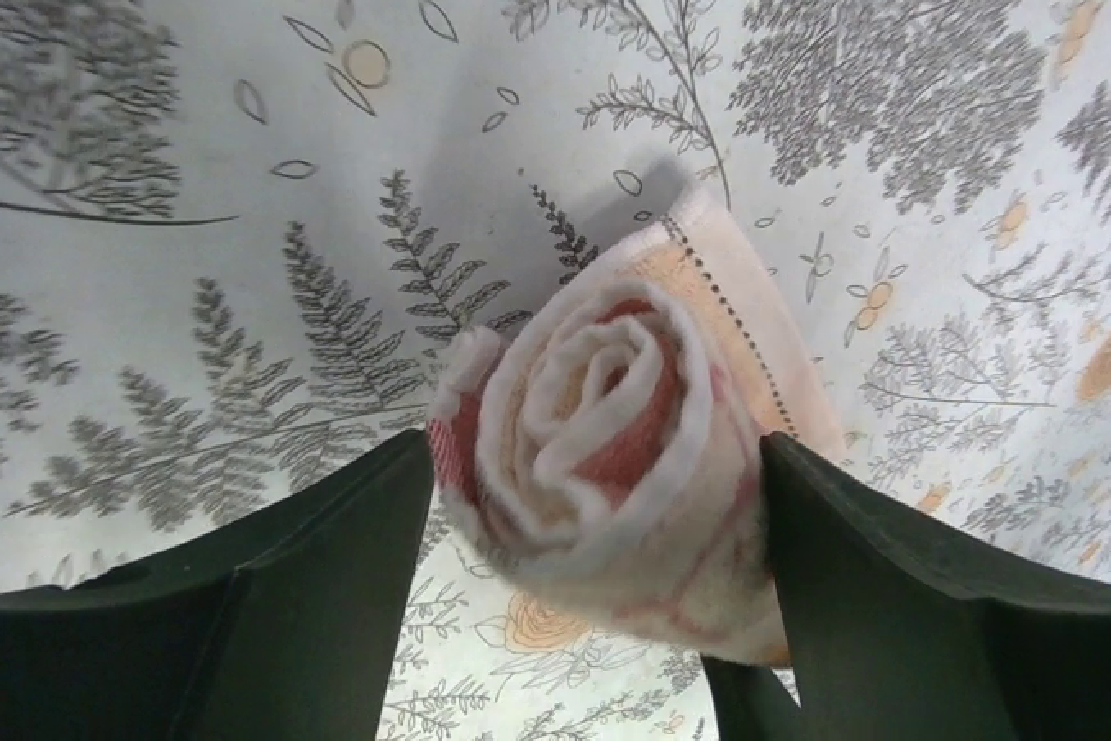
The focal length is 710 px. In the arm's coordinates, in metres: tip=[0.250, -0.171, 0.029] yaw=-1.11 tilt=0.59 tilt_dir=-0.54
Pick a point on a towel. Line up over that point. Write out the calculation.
Towel: at (600, 420)
Going straight down, the gripper lands at: (541, 384)
Error right in the image ~ -0.007 m (measured in the arm's xy plane; from this camera angle, the point appears right of the landing spot)
Error up in the image ~ 0.020 m (measured in the arm's xy plane; from this camera angle, the point appears below the landing spot)
Image right, in the arm's axes = (cos(yaw), sin(yaw)) = (cos(-1.11), sin(-1.11)) = (0.445, -0.896)
Image up, in the arm's axes = (-sin(yaw), cos(yaw)) = (0.896, 0.445)
Move = error right * image right + error up * image up = -0.007 * (0.445, -0.896) + 0.020 * (0.896, 0.445) = (0.015, 0.015) m
New position = tip + move = (0.250, -0.171) + (0.015, 0.015) = (0.265, -0.156) m
Distance to move = sqrt(0.015**2 + 0.015**2) = 0.021 m
Lined up before moving (within 0.02 m)? 0.021 >= 0.02, so no
